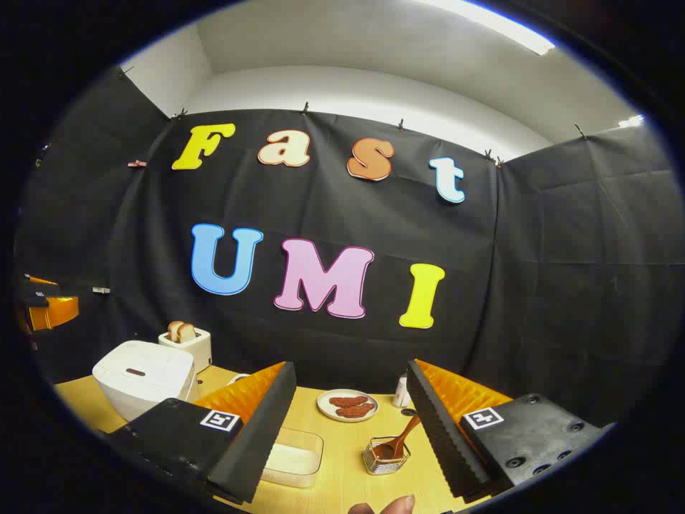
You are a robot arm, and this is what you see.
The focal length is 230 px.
<question>What's the range from the camera to the plate located at column 347, row 406?</question>
<answer>roughly 0.586 m</answer>
<question>Distance of the surface at column 447, row 183 from the lens?</question>
<answer>roughly 0.973 m</answer>
<question>The surface at column 471, row 306 — depth?</question>
<answer>roughly 0.919 m</answer>
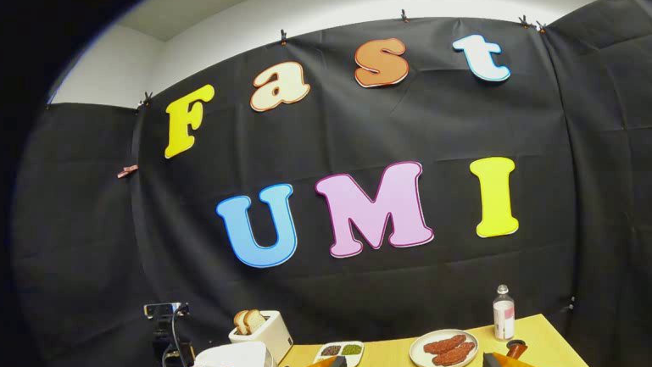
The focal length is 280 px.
<question>What's the range from the camera to the surface at column 344, row 221?</question>
<answer>roughly 0.900 m</answer>
<question>Distance of the surface at column 219, row 206 from the lens?</question>
<answer>roughly 0.976 m</answer>
<question>The surface at column 585, row 360 — depth?</question>
<answer>roughly 0.452 m</answer>
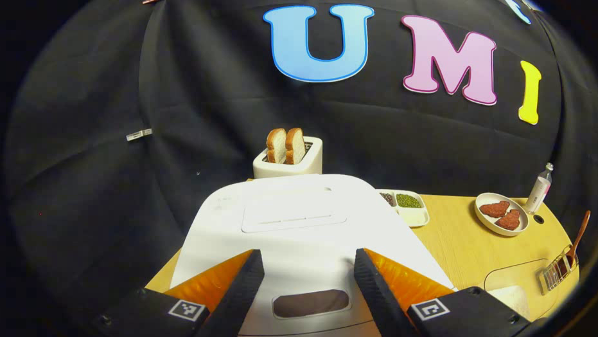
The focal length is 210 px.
<question>What's the range from the camera to the surface at column 415, row 118?</question>
<answer>roughly 0.523 m</answer>
<question>Distance of the surface at column 255, row 137 from the lens?</question>
<answer>roughly 0.643 m</answer>
<question>The surface at column 153, row 59 — depth?</question>
<answer>roughly 0.512 m</answer>
